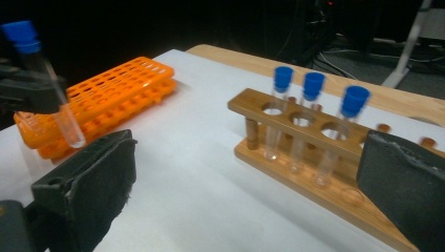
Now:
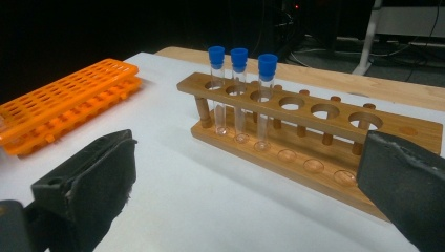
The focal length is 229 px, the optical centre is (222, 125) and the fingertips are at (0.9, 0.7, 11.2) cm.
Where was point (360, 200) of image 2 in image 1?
out of view
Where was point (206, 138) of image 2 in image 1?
[252, 161]
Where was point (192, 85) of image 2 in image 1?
[246, 106]
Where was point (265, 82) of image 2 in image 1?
[346, 117]
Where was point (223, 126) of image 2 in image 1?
[272, 150]
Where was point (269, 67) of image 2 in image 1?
[357, 104]
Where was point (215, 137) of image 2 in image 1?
[263, 161]
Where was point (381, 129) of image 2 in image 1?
out of view
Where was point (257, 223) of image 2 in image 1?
out of view
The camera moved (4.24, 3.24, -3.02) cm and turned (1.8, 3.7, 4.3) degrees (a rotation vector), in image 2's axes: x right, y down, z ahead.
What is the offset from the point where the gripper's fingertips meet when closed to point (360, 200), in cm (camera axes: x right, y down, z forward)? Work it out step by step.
Same point in image 1: out of view, so can't triangulate
Estimated depth ≈ 20.0 cm
Right of the camera ≈ 12.2 cm
Down from the camera ≈ 6.6 cm
Offset = (right, down, depth) − fingertips = (12.2, 6.6, 20.0) − (0.9, 0.7, 11.2) = (11.3, 5.9, 8.8) cm
Between the fingers? no
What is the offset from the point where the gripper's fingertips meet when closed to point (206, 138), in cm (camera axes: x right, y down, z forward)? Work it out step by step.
Same point in image 1: (252, 161)
Lens distortion: small
With the camera's turn undone = (252, 161) rotated by (-1.8, -3.7, -4.3) degrees = (240, 166)
Parallax in x = 240 − 206 = 34 px
Pixels from centre = 240 − 222 = 18 px
Depth = (focal length × move right − pixels from centre × move ahead) / parallax = (229 × 4.24 − 18 × (-3.02)) / 34 = (970.96 − (-54.36)) / 34 = 1025.32 / 34 = 30.2 cm
Right of the camera = (x − centre x) × depth / focal length = (206 − 222) × 30.2 / 229 = -2.1 cm
Down from the camera = (y − centre y) × depth / focal length = (138 − 125) × 30.2 / 229 = 1.7 cm
Offset = (right, down, depth) − fingertips = (-2.1, 1.7, 30.2) − (0.9, 0.7, 11.2) = (-3.0, 1.0, 19.0) cm
Between the fingers? no
